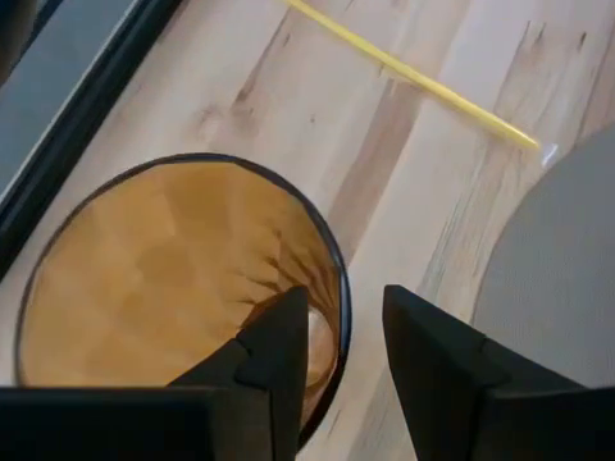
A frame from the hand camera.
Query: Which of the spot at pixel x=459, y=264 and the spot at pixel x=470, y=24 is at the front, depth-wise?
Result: the spot at pixel x=459, y=264
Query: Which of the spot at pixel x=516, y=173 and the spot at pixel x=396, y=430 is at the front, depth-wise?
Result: the spot at pixel x=396, y=430
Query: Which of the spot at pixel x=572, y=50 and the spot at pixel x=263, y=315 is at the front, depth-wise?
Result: the spot at pixel x=263, y=315
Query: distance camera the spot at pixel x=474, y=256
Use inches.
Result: 9.3 inches
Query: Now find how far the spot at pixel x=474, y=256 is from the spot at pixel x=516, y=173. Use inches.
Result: 2.4 inches
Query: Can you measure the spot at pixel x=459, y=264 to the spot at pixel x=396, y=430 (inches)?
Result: 3.8 inches
